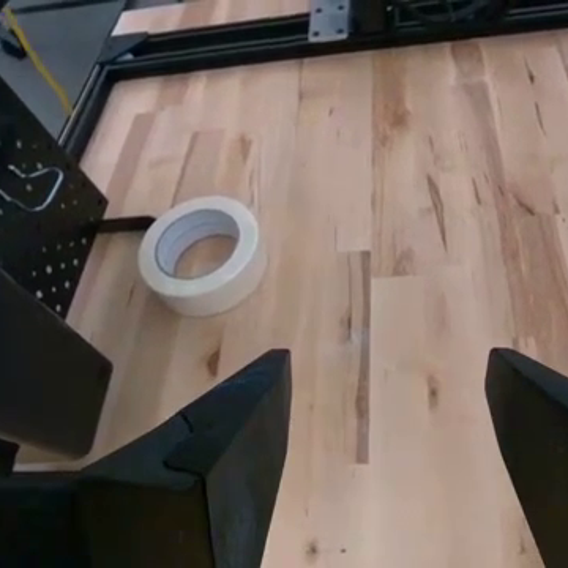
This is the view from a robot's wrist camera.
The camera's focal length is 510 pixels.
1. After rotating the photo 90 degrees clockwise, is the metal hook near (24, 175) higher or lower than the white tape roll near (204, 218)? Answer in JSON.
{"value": "higher"}
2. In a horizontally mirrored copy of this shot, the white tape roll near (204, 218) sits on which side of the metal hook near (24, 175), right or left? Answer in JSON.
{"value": "left"}
